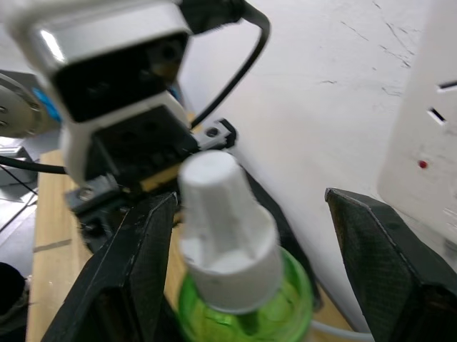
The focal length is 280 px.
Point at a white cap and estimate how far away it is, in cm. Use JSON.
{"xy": [229, 244], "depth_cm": 7.3}
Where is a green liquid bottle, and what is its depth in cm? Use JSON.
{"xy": [246, 292], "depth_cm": 7.6}
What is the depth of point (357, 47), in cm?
19.7
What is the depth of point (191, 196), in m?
0.069
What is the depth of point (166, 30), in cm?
8.3
